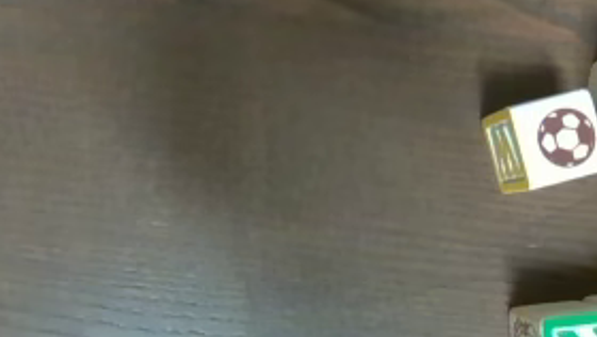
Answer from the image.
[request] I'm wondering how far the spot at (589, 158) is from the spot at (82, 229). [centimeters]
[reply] 18.5 centimeters
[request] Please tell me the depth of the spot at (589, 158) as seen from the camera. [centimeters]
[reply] 24.5 centimeters
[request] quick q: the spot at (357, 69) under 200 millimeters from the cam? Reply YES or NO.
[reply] NO
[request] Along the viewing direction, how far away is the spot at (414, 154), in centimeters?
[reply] 27.1 centimeters
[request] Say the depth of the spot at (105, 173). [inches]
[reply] 10.3 inches
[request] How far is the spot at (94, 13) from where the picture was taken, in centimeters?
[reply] 26.6 centimeters
